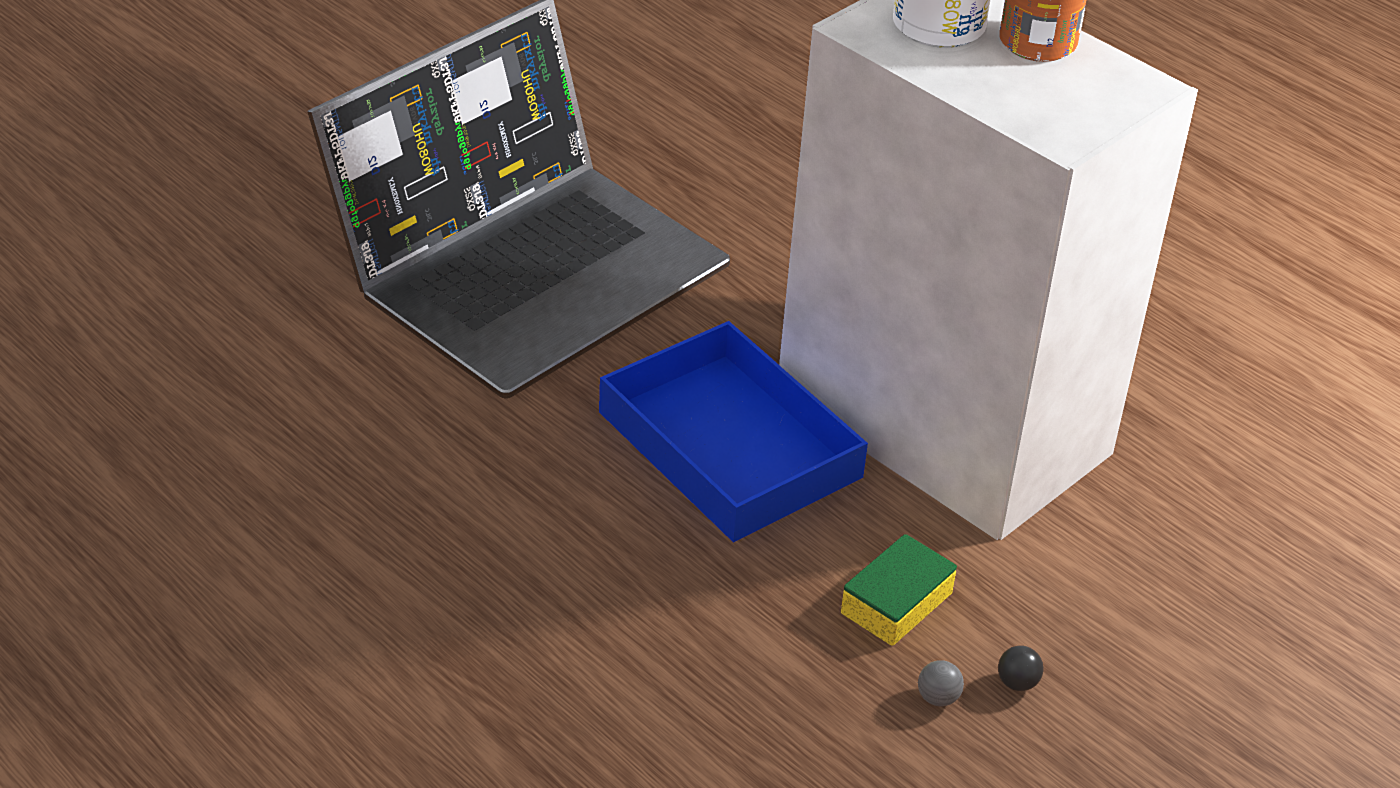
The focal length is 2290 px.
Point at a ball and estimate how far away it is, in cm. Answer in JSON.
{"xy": [940, 683], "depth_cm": 212.2}
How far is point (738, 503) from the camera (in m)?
2.271
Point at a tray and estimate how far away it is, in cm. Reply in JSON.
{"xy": [732, 430], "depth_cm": 241.9}
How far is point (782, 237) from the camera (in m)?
2.681
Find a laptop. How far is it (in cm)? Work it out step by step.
Location: (496, 207)
Edges: (415, 59), (590, 349)
Apparent size = sqrt((590 - 415)**2 + (349 - 59)**2) = 339 px
Real size ~ 37.7 cm
Distance = focal length * real size / apparent size = 2290 * 37.7 / 339 = 254.7 cm
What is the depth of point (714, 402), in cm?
245.1
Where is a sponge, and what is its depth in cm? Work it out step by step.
Location: (898, 589)
Edges: (858, 624), (937, 553)
Apparent size = sqrt((937 - 858)**2 + (624 - 553)**2) = 106 px
Real size ~ 10.8 cm
Distance = focal length * real size / apparent size = 2290 * 10.8 / 106 = 233.3 cm
